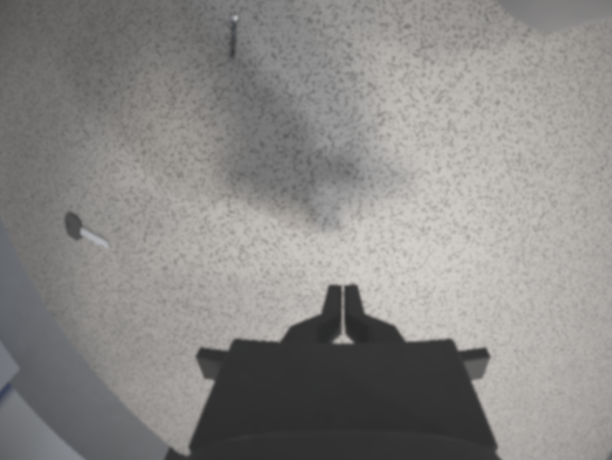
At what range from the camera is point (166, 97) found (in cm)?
15.6

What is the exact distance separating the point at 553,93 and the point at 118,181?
0.281 meters

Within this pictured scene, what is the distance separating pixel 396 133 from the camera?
14.7cm

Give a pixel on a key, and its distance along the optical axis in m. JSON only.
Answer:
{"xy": [80, 232], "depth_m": 0.199}

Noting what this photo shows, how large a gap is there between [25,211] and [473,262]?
0.381 metres

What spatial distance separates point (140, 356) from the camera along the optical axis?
24.6 centimetres

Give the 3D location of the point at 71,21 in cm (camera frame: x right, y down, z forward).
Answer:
(-18.0, -14.8, 14.1)

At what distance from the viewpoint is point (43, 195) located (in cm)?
19.7

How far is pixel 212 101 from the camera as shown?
154 millimetres

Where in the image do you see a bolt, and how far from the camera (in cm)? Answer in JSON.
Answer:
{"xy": [233, 34], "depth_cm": 13.5}

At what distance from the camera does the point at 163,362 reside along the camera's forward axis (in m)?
0.242

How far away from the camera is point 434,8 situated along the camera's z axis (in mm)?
118

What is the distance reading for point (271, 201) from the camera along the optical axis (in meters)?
0.171

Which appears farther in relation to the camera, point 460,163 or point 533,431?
point 533,431

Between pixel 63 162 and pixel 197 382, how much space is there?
0.713 ft

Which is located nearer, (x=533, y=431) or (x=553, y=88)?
(x=553, y=88)

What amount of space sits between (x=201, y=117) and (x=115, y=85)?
0.236ft

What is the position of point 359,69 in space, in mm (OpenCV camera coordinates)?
(25, -81, 137)
